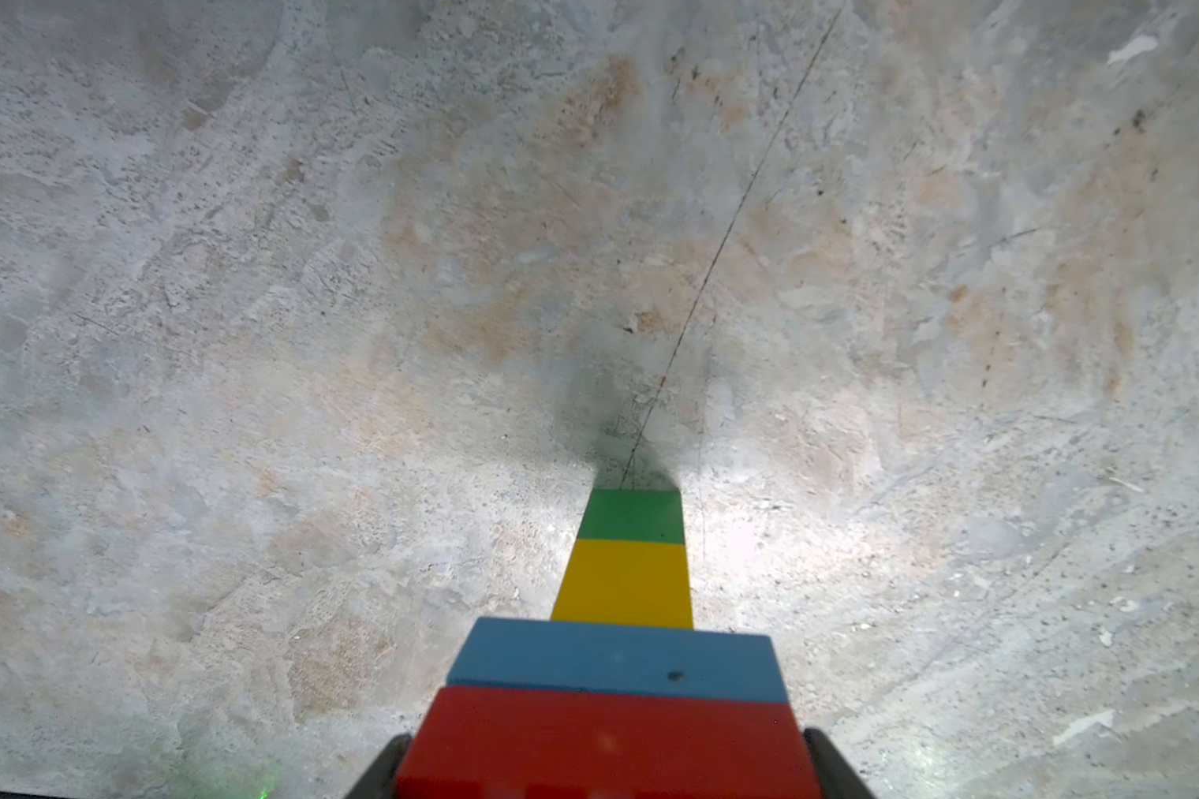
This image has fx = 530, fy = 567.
From the image, estimate how long the blue oblong brick located at (519, 653) really is. -> 6.2 centimetres.
How far back from the lens is the green brick located at (625, 515)? -> 16.6 centimetres.
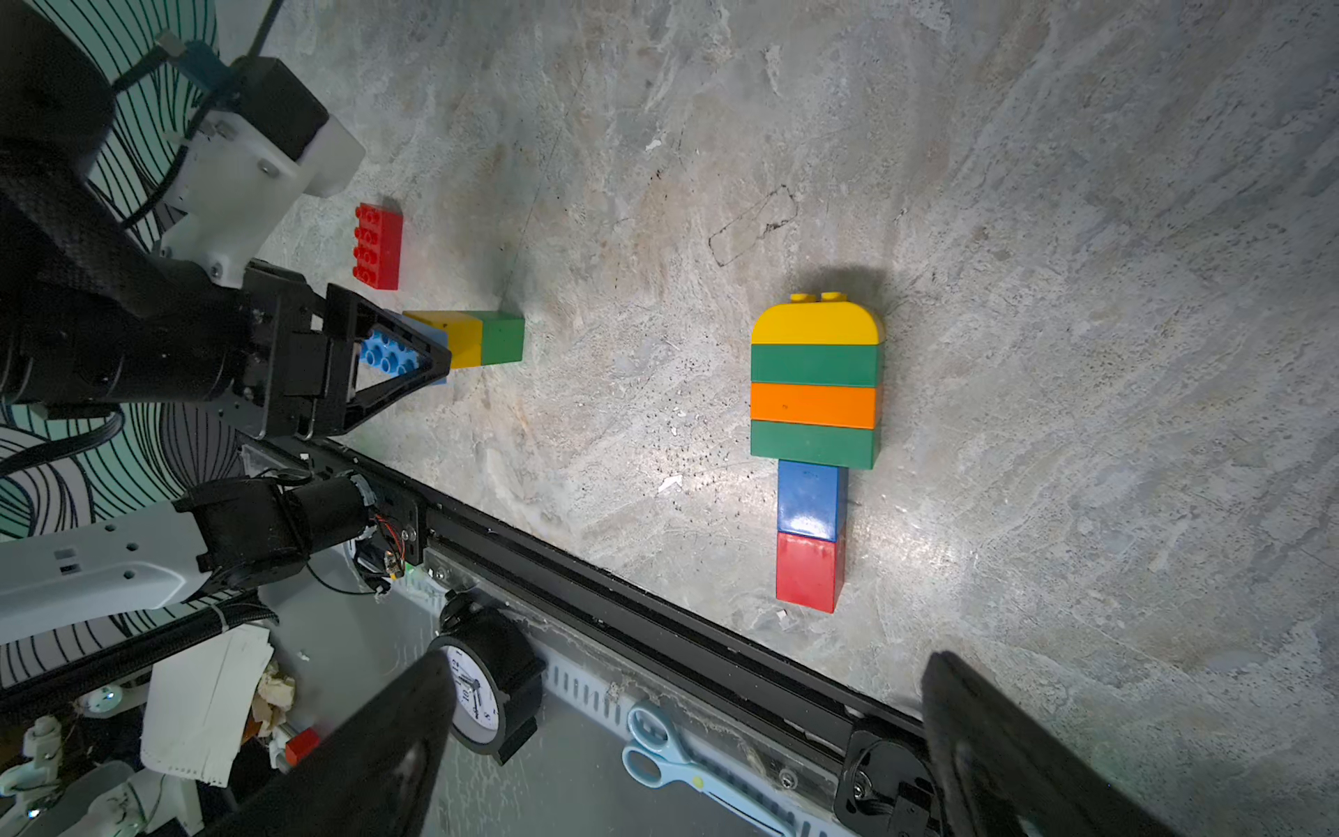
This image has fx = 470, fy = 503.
How far back from the lens is the red lego brick located at (811, 562)? -> 25.5 centimetres.
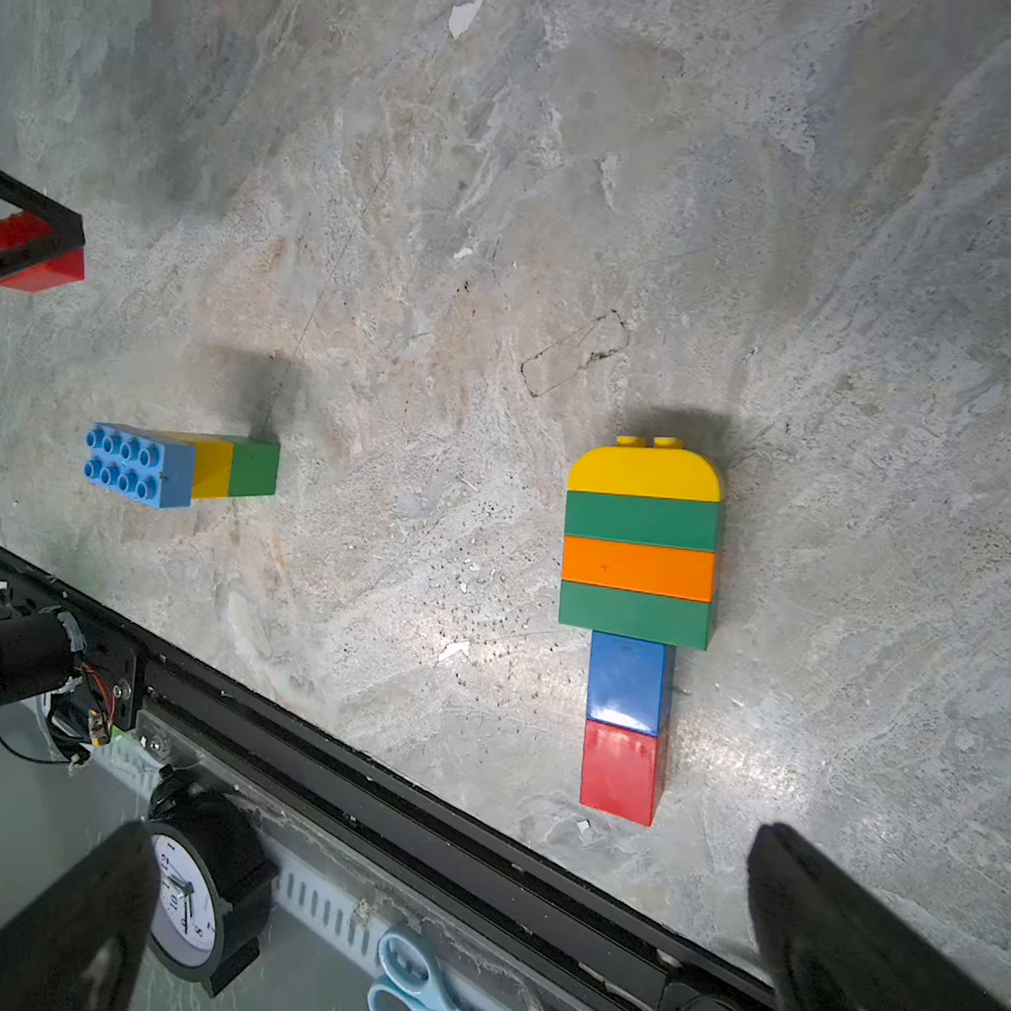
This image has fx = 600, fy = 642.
How far back from the lens is the green brick located at (655, 619)? -> 25.3 centimetres.
